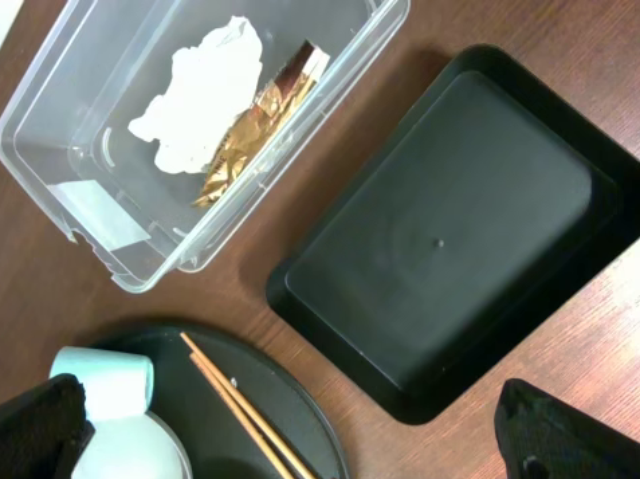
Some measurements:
Question: What's the lateral misalignment of the brown sachet relative to the jaws?
Answer: left by 0.028 metres

